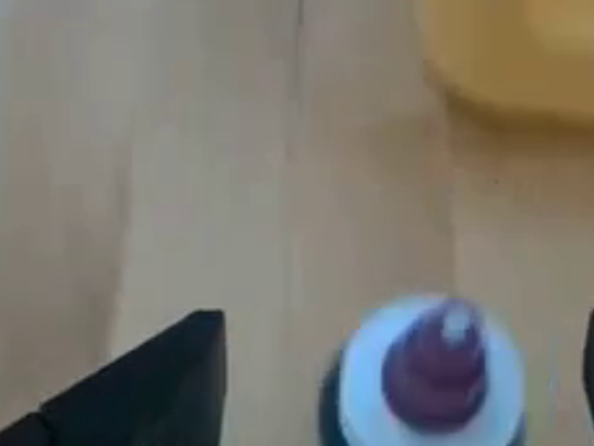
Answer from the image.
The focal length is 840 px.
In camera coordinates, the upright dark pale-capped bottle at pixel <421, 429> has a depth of 16 cm.
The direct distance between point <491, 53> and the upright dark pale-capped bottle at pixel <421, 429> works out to 11 cm.
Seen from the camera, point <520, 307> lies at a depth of 23 cm.
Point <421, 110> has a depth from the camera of 26 cm.
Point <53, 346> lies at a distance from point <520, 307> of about 13 cm.
